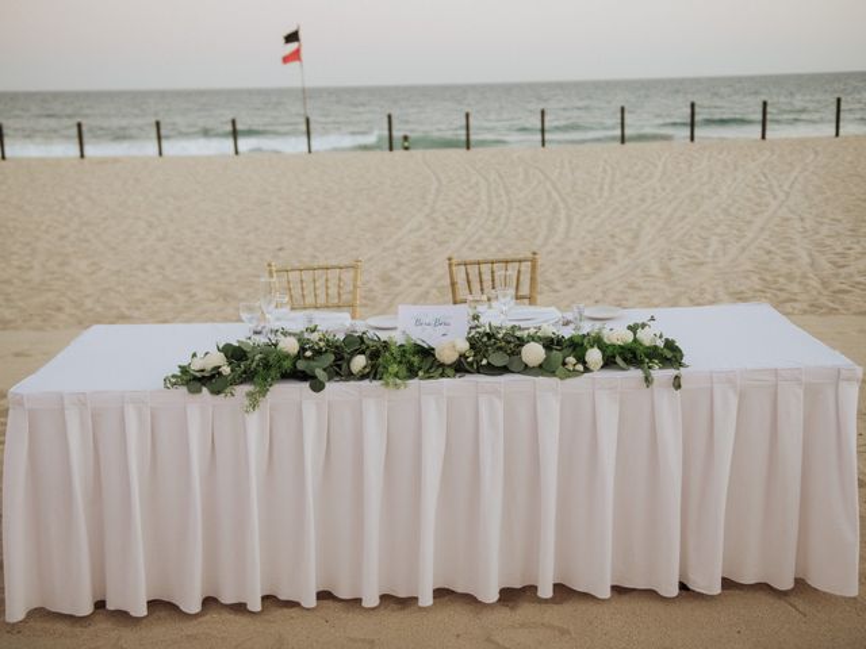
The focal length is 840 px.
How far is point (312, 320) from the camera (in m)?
3.205
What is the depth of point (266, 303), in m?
3.047
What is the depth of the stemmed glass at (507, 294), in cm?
308.2
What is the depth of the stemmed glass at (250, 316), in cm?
303.7
